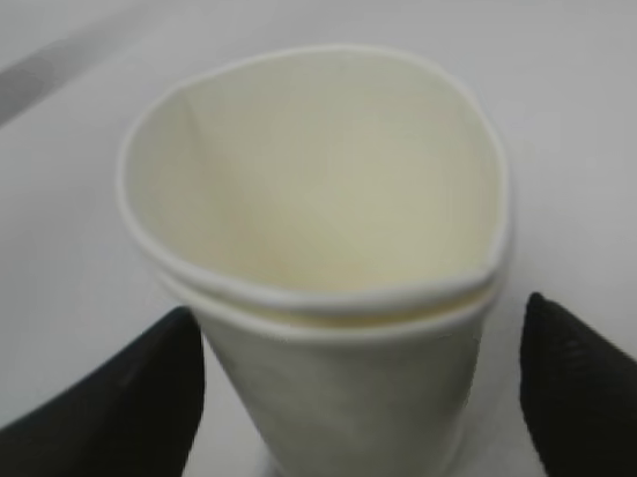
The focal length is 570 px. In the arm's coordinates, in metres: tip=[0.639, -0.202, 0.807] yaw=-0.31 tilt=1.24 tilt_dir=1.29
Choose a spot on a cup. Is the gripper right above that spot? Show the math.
Cup: pixel (313, 192)
Where the gripper would land: (374, 440)
Error right in the image ~ -0.010 m
Error up in the image ~ 0.042 m
Image right, in the arm's axes = (cos(yaw), sin(yaw)) = (cos(-0.31), sin(-0.31)) = (0.952, -0.305)
Image up, in the arm's axes = (-sin(yaw), cos(yaw)) = (0.305, 0.952)
Move = error right * image right + error up * image up = -0.010 * (0.952, -0.305) + 0.042 * (0.305, 0.952) = (0.003, 0.043) m
Goal = tip + move = (0.639, -0.202) + (0.003, 0.043) = (0.642, -0.159) m
Distance to move = sqrt(0.003**2 + 0.043**2) = 0.043 m
Lined up (within 0.02 m)? 0.043 >= 0.02, so no
